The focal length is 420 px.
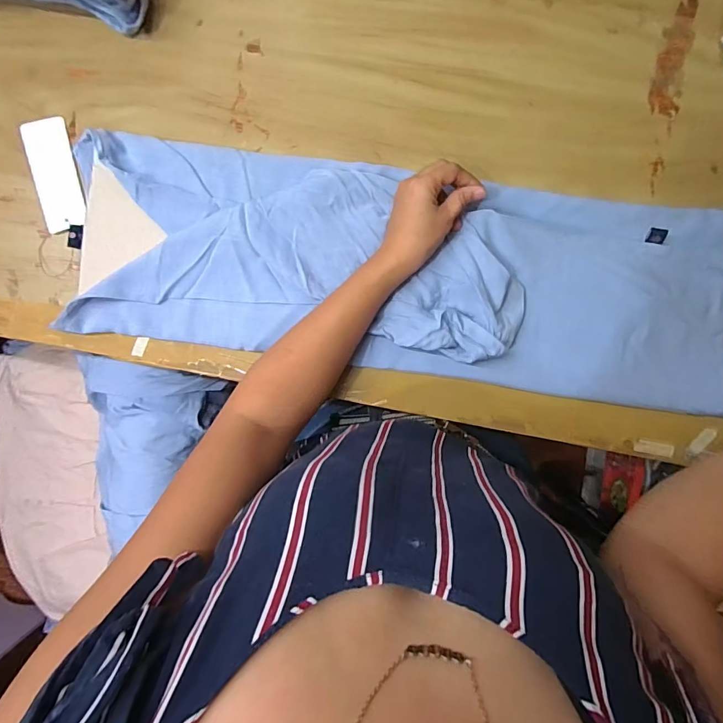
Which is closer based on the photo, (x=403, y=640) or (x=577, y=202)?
(x=403, y=640)

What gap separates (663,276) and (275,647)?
1.477 feet

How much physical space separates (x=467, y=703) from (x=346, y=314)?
10.43 inches

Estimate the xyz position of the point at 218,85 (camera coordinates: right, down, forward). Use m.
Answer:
(-0.151, -0.294, 0.423)

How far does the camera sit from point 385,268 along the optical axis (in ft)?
1.202

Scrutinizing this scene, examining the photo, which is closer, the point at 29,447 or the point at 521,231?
the point at 521,231

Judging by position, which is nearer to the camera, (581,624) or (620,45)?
(581,624)

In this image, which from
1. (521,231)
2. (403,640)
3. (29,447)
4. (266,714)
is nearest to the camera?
(266,714)

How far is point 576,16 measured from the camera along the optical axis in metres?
0.403

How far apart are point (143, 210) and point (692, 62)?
1.869 ft

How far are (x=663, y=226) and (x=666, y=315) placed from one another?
87 millimetres

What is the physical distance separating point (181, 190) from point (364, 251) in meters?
0.202

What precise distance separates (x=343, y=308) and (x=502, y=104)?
10.69 inches

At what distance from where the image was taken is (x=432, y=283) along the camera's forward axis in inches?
15.75

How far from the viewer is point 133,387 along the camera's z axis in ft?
1.669

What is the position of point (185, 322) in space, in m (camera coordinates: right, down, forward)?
(-0.183, -0.043, 0.430)

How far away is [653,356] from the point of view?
414 mm

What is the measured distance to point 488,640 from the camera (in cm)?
20.4

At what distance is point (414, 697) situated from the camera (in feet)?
0.600

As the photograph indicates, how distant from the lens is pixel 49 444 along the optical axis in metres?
0.801

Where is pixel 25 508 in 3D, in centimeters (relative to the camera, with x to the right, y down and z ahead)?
(-66.9, 28.8, 83.9)

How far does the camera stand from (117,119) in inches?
17.07

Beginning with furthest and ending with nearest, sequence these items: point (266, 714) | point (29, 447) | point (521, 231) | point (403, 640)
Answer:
point (29, 447)
point (521, 231)
point (403, 640)
point (266, 714)
